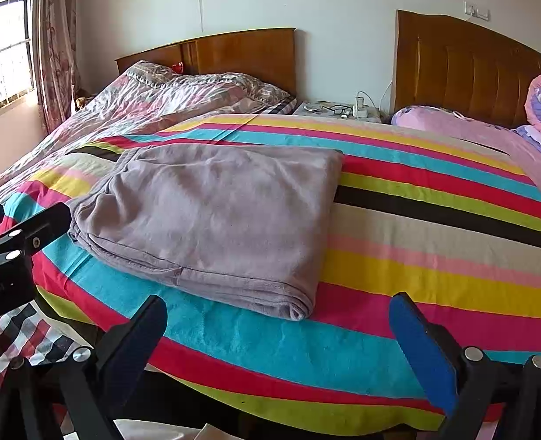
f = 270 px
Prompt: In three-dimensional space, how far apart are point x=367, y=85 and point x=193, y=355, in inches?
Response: 68.8

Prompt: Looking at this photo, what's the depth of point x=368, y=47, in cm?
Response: 134.1

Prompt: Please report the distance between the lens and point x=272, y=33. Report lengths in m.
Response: 1.418

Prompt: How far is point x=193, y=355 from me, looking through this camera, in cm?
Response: 21.2

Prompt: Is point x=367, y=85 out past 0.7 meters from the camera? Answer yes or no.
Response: Yes

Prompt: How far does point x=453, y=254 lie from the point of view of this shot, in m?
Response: 0.274

